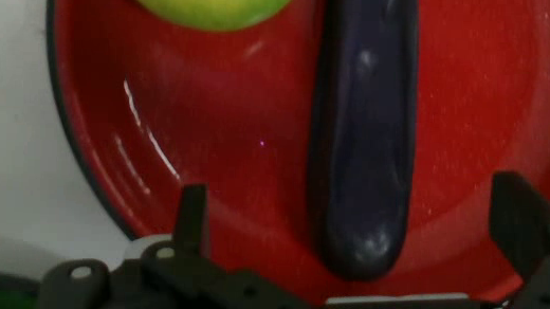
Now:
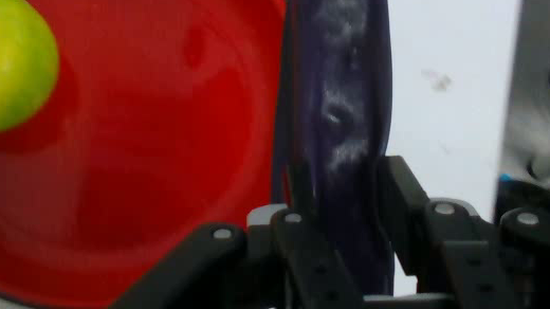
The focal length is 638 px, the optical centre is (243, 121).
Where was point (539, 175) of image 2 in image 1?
out of view
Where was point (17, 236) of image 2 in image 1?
[191, 176]
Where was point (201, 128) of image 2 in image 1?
[462, 106]
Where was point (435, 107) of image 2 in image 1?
out of view
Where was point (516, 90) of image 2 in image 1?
out of view
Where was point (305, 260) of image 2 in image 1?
on the gripper
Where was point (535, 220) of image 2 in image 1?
out of view
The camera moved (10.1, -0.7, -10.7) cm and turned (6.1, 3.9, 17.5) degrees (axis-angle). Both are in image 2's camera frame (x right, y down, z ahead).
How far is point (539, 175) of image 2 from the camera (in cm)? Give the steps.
Same point in image 1: out of view, so can't triangulate
Depth: about 98.6 cm
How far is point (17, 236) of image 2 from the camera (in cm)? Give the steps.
Same point in image 1: (191, 176)
Lens distortion: small
With the camera's turn undone = (191, 176) rotated by (-6.1, -3.9, -17.5) degrees = (176, 265)
Disparity in x = 176 - 17 = 159 px
Pixels from centre = 176 - 243 = -67 px
Depth = (focal length * move right - pixels from centre * move ahead) / disparity = (638 * 10.1 - (-67) * (-10.7)) / 159 = (6443.8 - 716.9) / 159 = 5726.9 / 159 = 36.0 cm
